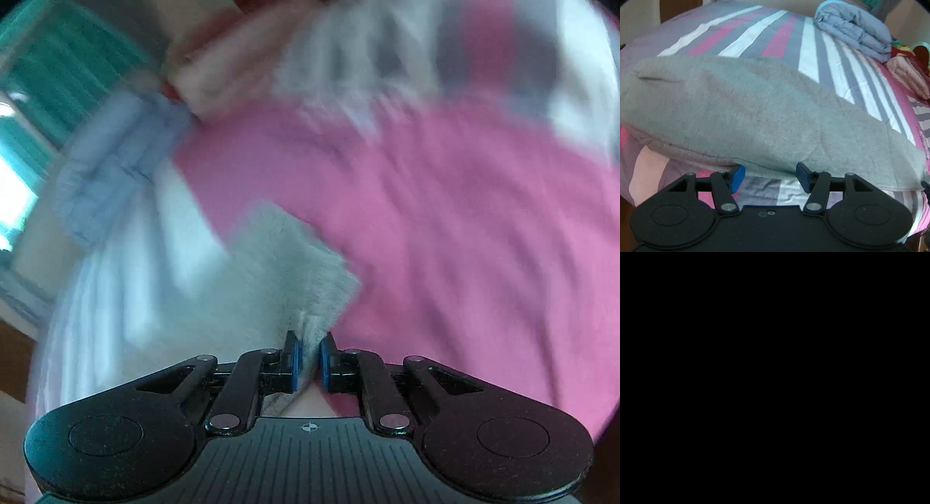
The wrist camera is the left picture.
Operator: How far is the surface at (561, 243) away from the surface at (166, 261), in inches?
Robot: Roughly 14.1 inches in a straight line.
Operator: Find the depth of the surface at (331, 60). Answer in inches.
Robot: 12.5 inches, roughly.
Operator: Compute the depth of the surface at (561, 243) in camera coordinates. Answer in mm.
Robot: I'd estimate 104 millimetres.
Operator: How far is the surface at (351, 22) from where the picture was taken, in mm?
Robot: Approximately 260 millimetres.
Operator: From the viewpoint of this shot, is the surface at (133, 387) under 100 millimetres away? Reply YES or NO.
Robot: YES
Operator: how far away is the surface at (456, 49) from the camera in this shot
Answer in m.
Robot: It's roughly 0.186 metres from the lens.
